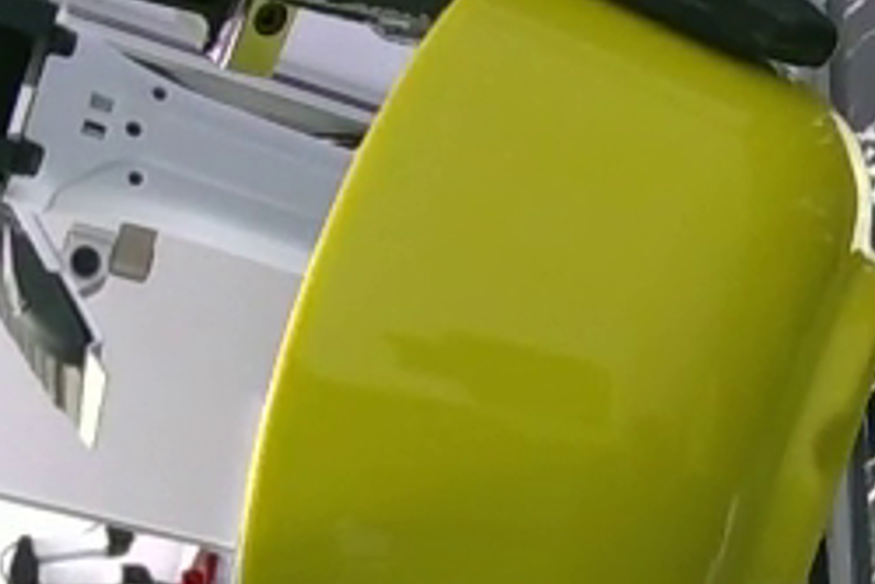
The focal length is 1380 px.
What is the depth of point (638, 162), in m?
0.14
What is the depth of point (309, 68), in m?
0.93
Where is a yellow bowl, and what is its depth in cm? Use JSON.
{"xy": [582, 344], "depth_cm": 13.6}
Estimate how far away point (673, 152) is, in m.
0.14
